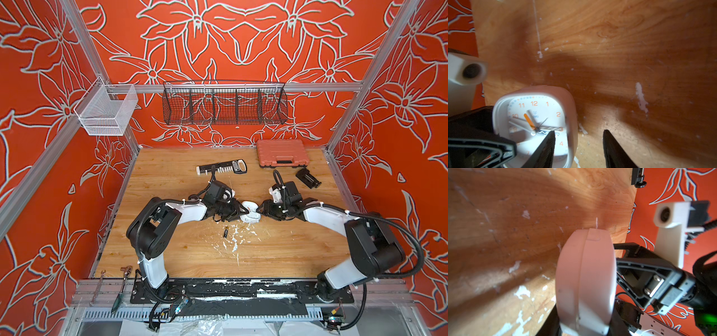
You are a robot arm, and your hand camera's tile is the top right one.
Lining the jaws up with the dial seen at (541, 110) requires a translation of 48 mm to the left and 7 mm up.
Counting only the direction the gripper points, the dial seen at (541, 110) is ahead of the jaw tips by 27 mm.
